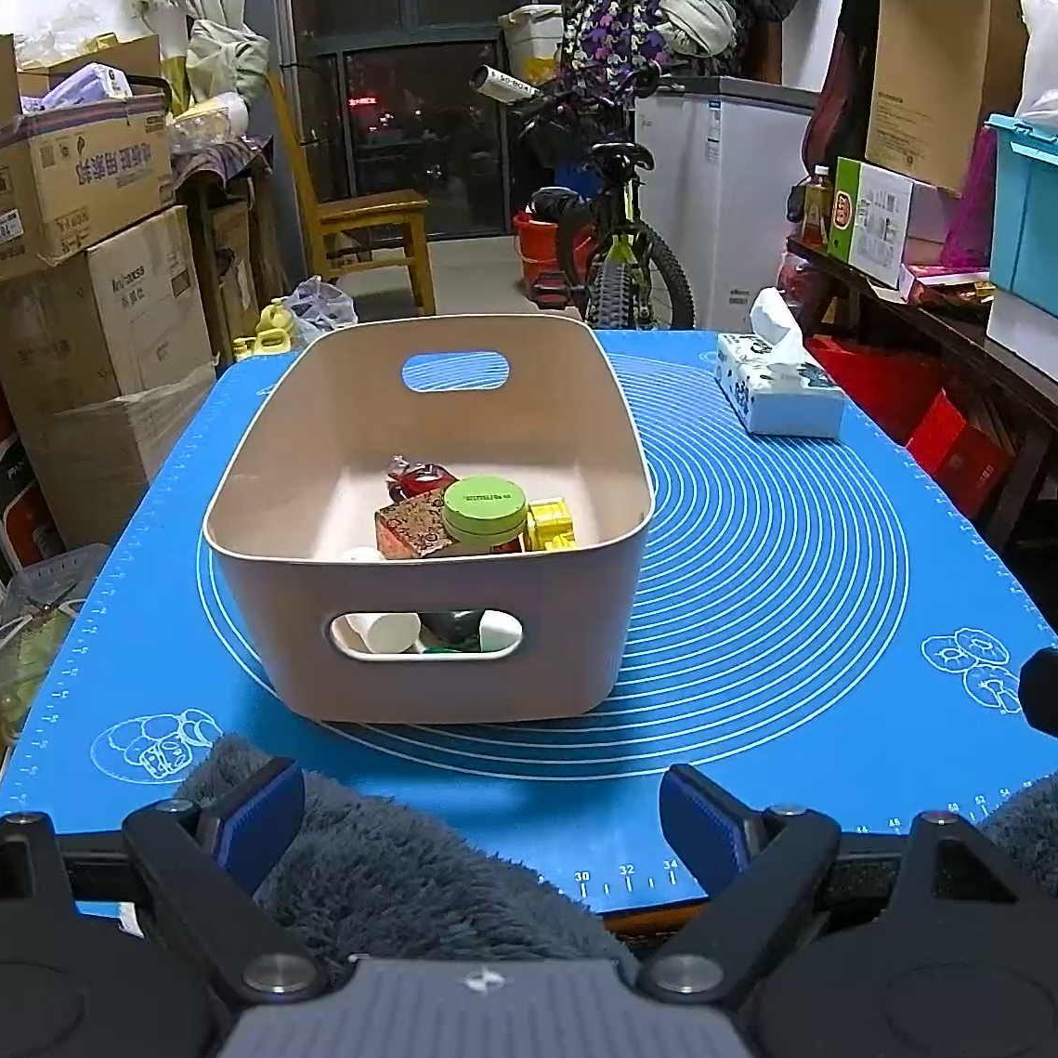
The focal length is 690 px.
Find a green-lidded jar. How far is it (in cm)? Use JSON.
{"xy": [483, 509], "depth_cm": 39.5}
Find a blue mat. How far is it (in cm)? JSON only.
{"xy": [811, 577], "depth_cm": 43.0}
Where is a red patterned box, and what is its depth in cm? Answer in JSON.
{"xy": [409, 530], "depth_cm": 41.3}
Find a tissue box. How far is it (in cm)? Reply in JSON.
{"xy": [778, 396], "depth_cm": 55.0}
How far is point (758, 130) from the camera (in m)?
1.247
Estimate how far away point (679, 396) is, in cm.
64.2
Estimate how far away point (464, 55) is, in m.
2.437
